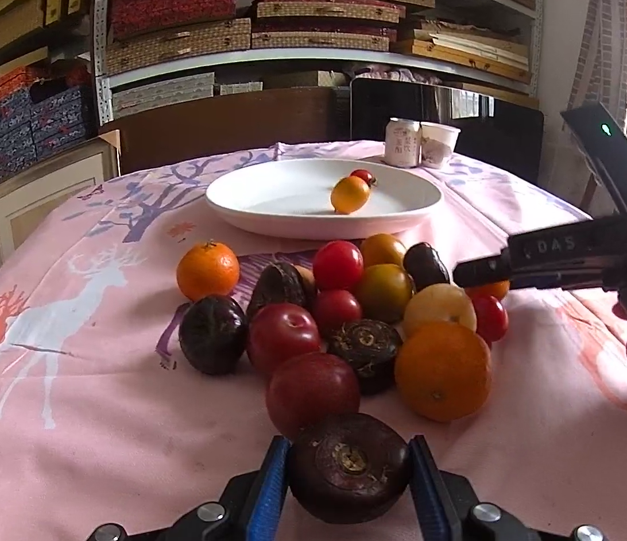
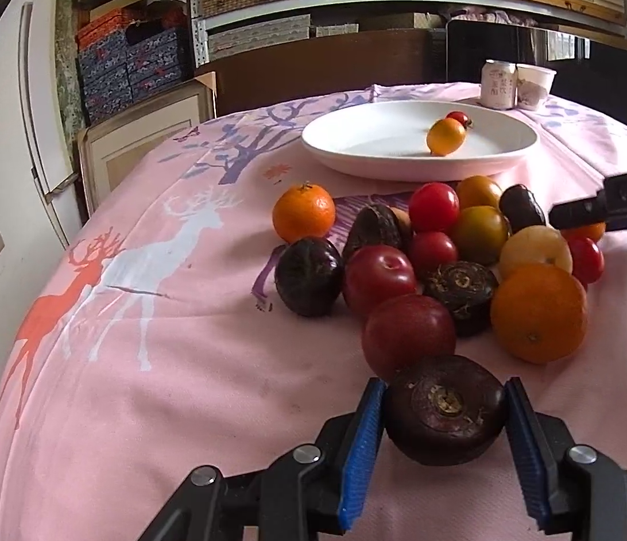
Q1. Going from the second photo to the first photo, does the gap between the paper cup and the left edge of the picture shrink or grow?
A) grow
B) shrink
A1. B

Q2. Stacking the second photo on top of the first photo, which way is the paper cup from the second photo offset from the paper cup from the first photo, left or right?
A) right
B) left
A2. A

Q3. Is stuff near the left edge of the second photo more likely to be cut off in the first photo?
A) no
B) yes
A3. B

